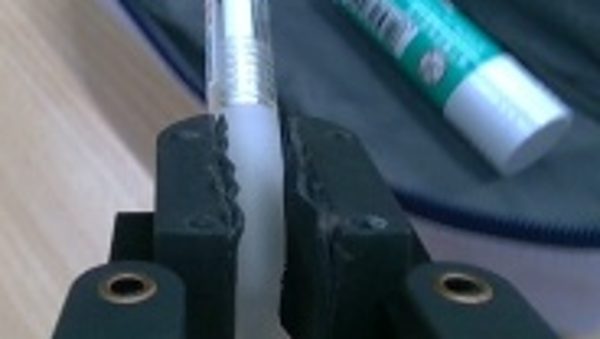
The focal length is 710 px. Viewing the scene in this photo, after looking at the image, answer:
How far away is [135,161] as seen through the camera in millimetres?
215

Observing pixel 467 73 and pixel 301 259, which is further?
pixel 467 73

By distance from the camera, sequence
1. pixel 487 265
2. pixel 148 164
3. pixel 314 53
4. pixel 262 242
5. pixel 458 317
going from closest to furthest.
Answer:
pixel 458 317 → pixel 262 242 → pixel 487 265 → pixel 148 164 → pixel 314 53

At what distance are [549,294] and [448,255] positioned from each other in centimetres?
2.7

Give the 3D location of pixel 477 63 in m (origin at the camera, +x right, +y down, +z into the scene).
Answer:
(0.051, -0.032, 0.218)

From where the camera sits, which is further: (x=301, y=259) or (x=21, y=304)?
(x=21, y=304)

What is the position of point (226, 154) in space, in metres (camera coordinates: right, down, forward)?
(-0.010, -0.002, 0.093)

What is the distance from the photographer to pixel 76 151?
0.701 ft

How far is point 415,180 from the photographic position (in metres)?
0.214

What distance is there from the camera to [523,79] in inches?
8.48

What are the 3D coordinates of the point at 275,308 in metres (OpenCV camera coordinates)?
(-0.003, 0.017, 0.091)

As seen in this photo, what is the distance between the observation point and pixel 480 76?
0.708 feet

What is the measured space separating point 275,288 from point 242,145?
19 mm

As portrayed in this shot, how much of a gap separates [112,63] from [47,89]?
0.024m

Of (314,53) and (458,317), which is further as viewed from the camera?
(314,53)

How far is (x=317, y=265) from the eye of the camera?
8.0cm

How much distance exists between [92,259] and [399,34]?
11.8 cm

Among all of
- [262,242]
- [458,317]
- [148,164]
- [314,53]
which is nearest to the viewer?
[458,317]

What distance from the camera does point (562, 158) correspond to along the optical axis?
0.756 ft

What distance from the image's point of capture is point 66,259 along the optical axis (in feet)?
0.633

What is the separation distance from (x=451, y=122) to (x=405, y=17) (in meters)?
0.036

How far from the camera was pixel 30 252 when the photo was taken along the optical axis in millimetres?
192

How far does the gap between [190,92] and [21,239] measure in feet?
0.211
